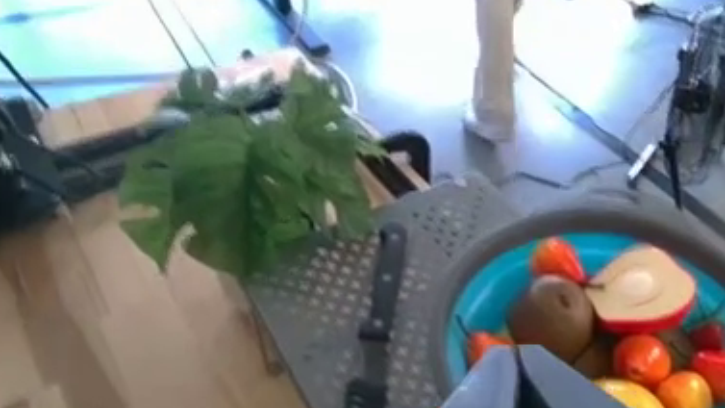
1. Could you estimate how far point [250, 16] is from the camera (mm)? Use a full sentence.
From the viewpoint of this photo, point [250, 16] is 2807 mm away.
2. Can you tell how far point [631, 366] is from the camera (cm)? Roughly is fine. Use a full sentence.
Point [631, 366] is at a depth of 31 cm.
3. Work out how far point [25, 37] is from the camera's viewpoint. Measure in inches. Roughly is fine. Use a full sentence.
The depth of point [25, 37] is 105 in.
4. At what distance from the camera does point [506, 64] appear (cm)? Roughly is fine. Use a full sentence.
Point [506, 64] sits 204 cm from the camera.
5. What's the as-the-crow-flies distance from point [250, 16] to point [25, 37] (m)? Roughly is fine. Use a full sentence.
Taking depth into account, point [250, 16] and point [25, 37] are 0.84 m apart.
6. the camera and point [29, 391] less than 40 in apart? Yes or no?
yes
